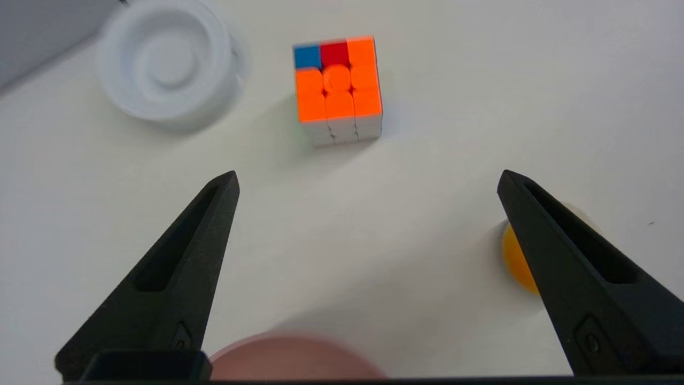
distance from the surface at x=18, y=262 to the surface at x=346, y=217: 275 mm
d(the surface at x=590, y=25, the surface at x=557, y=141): 105 mm
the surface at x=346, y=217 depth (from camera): 273 mm
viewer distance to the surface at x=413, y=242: 267 mm
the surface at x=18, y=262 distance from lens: 284 mm
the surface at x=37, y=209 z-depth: 290 mm
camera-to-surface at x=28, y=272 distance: 282 mm
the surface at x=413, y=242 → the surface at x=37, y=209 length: 317 mm
